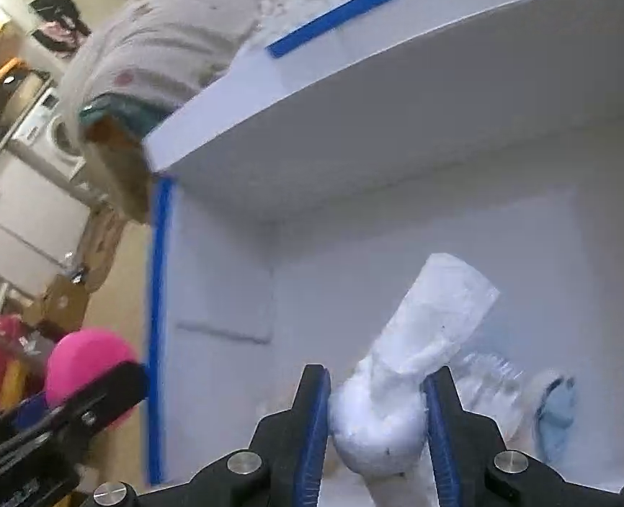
I wonder if the pink toy near (82, 356) is further away from the camera than the box near (597, 238).
Answer:
no
please estimate depth for the spot at pixel (58, 330)
Answer:
74 inches
Given the spot at pixel (187, 474) and the spot at pixel (471, 474), return the one closer to the camera.
Answer:
the spot at pixel (471, 474)
What depth does the camera see the spot at pixel (81, 336) at?
Answer:
7 inches
What is the distance between the camera and the spot at pixel (50, 348)?
Answer:
64 inches
Say which is more distant from the camera: the spot at pixel (375, 70) or the spot at pixel (193, 39).
Answer:
the spot at pixel (193, 39)
Find the distance between the pink toy near (82, 356) and the box near (597, 238).
Answer:
11 inches
